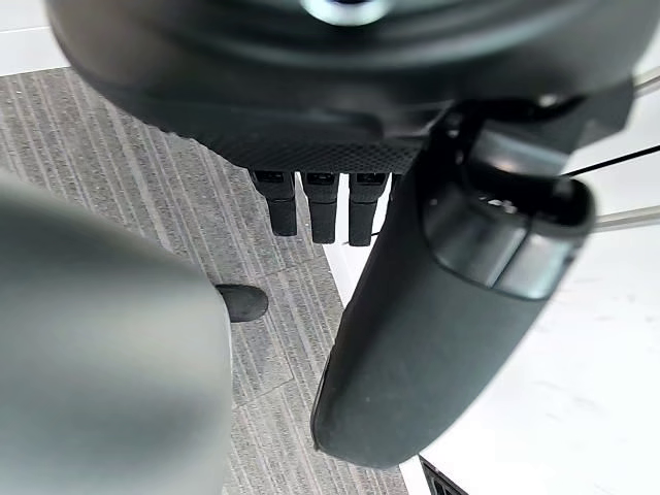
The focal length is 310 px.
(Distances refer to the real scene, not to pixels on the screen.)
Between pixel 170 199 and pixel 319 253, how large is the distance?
30.2 cm

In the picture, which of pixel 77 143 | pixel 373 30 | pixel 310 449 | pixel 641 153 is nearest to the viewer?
pixel 373 30

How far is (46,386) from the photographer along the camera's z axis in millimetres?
78

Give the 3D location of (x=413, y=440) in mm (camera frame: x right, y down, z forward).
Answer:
(14, 37, 64)

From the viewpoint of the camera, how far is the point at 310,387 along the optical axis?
25.45 inches

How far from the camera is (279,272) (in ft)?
2.090

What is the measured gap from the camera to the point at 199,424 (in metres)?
0.119

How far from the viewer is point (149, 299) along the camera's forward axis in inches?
4.85

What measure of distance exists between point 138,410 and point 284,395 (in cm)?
58.1

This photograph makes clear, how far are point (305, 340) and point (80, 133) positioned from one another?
0.557 metres

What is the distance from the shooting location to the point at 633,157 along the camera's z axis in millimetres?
171

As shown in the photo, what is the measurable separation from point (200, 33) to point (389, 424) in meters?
0.072

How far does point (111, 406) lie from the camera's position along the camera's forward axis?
0.089 metres

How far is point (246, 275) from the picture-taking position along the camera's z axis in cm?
61.5

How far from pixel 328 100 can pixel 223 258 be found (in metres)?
0.601

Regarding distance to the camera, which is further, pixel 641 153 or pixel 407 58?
pixel 641 153

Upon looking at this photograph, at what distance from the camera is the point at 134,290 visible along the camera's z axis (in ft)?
0.395

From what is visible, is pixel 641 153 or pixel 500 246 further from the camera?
pixel 641 153

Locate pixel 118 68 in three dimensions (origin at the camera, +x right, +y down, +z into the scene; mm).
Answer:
(-34, -30, 47)

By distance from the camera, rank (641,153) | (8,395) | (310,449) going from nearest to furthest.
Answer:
(8,395) < (641,153) < (310,449)

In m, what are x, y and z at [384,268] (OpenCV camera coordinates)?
(0.007, 0.001, 0.050)

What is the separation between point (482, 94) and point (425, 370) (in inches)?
1.76

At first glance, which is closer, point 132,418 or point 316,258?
point 132,418
